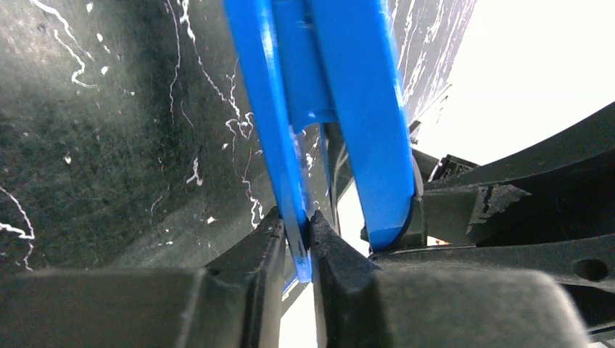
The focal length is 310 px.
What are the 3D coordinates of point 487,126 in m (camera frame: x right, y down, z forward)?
(0.386, -0.105, 0.646)

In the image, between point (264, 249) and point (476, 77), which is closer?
point (264, 249)

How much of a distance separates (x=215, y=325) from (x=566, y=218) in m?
0.17

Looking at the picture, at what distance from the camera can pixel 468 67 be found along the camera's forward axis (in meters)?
0.61

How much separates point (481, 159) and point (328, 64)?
28.38 inches

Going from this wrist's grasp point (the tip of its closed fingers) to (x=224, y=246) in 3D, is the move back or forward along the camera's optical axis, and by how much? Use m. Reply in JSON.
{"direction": "forward", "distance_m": 0.042}

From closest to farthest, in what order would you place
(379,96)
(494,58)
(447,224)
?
(379,96)
(447,224)
(494,58)

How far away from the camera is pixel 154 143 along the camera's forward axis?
0.386 ft

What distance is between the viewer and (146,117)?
0.11 metres

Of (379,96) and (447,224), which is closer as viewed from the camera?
(379,96)

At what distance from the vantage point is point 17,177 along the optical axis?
86mm

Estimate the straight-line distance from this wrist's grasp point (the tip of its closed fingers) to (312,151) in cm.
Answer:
9.3

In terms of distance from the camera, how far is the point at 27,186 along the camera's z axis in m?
0.09

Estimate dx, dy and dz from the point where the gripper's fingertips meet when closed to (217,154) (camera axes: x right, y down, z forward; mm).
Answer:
(-38, -29, 1)

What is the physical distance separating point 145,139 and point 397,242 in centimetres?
10.8

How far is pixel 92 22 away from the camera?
0.278 ft

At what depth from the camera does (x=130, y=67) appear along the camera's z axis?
3.88 inches

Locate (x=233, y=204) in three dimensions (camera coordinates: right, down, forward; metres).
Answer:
(-0.039, 0.016, 0.181)

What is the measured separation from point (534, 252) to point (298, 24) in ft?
0.39

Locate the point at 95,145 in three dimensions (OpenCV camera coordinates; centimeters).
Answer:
(-6.6, -1.0, 10.0)

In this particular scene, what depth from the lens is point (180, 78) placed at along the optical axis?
4.55 inches

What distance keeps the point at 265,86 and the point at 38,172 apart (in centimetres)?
7.1

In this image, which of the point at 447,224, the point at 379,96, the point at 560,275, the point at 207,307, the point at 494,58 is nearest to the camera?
the point at 207,307

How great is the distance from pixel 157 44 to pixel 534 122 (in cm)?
69.9

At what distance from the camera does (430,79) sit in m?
0.48

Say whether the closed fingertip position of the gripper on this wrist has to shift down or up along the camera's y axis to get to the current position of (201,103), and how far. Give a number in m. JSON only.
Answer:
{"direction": "up", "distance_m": 0.048}

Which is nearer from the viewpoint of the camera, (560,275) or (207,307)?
(207,307)
